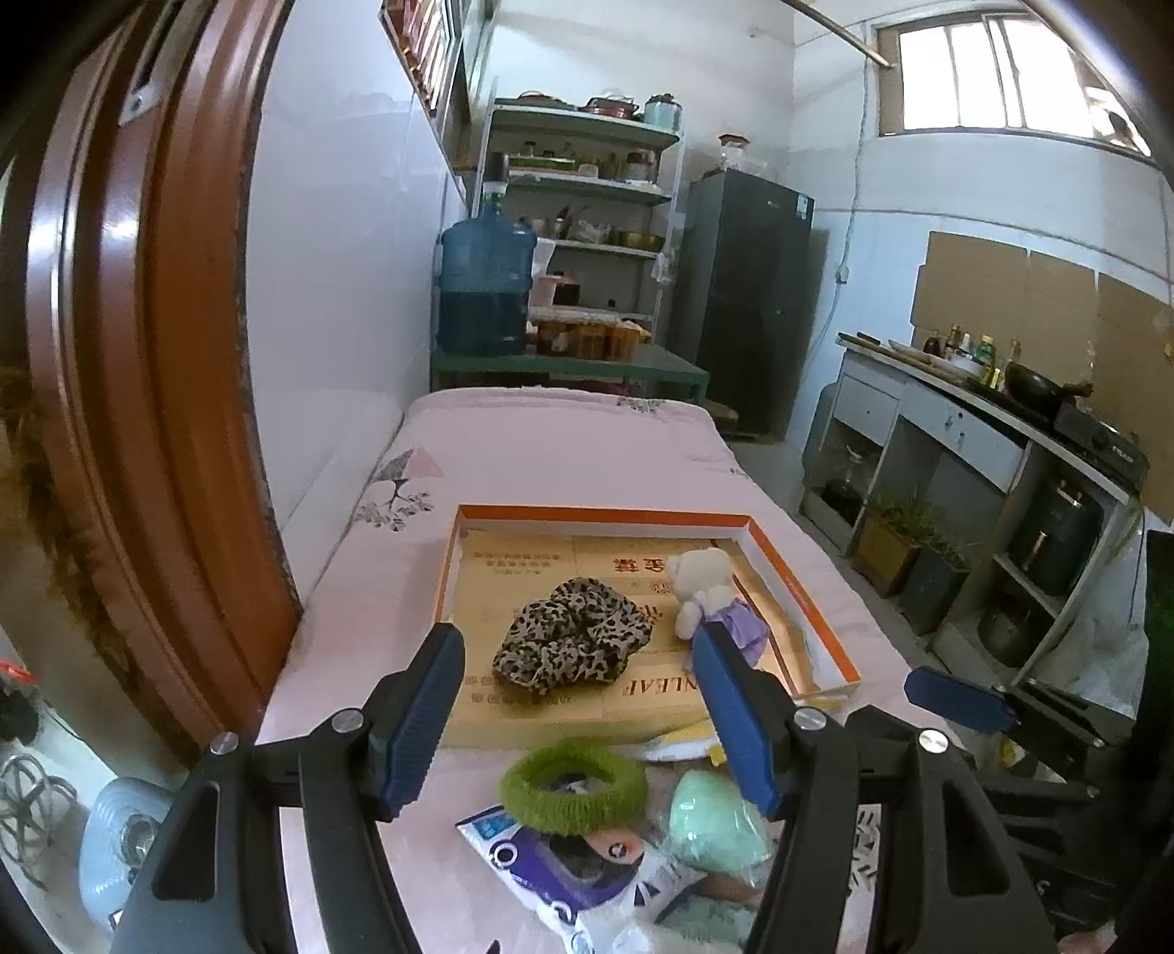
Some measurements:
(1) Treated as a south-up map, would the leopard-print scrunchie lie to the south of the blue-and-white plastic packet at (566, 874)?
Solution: Yes
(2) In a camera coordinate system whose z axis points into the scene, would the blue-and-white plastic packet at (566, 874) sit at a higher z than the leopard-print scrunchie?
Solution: No
